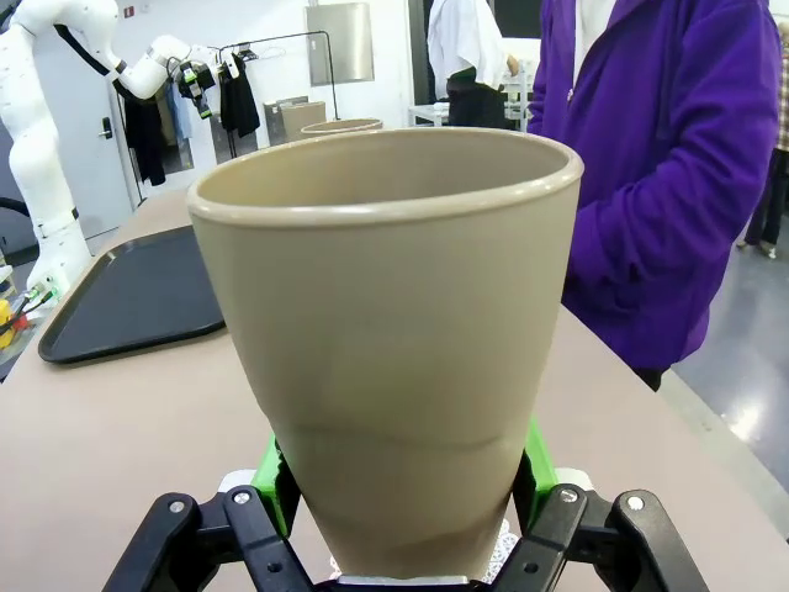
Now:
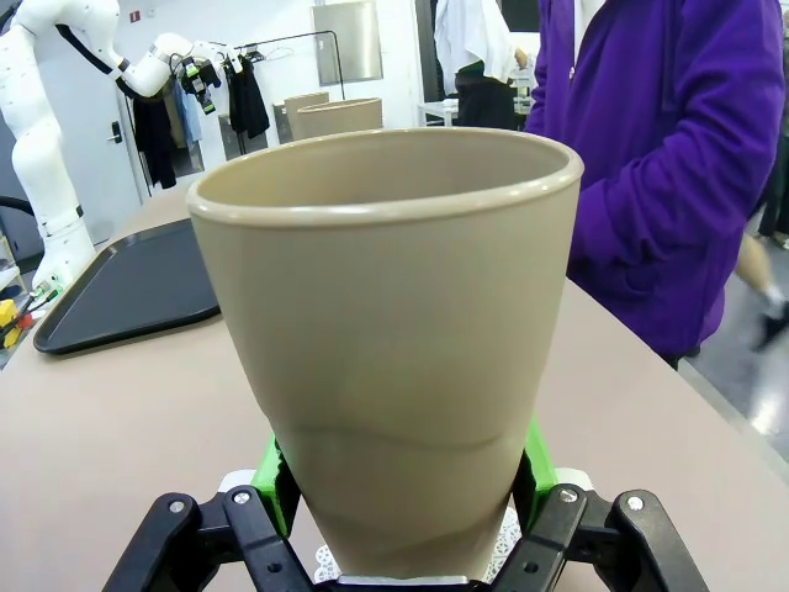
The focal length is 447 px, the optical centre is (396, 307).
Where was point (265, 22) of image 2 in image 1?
[258, 22]
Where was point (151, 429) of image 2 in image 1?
[166, 445]
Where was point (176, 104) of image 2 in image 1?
[168, 101]
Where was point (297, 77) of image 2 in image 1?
[289, 77]
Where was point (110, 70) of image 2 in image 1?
[107, 72]
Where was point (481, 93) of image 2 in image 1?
[472, 98]
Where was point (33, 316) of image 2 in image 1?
[28, 317]
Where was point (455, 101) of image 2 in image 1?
[446, 105]
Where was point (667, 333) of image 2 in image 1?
[652, 349]
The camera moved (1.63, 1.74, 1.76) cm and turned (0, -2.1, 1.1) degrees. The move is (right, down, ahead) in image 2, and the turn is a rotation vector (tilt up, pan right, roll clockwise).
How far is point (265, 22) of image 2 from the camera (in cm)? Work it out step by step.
Match in image 1: (258, 22)
Lens distortion: too large to triangulate
Estimated depth ~ 337.1 cm
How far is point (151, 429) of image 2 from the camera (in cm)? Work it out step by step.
Match in image 1: (166, 445)
Lens distortion: too large to triangulate
Estimated depth ~ 26.6 cm
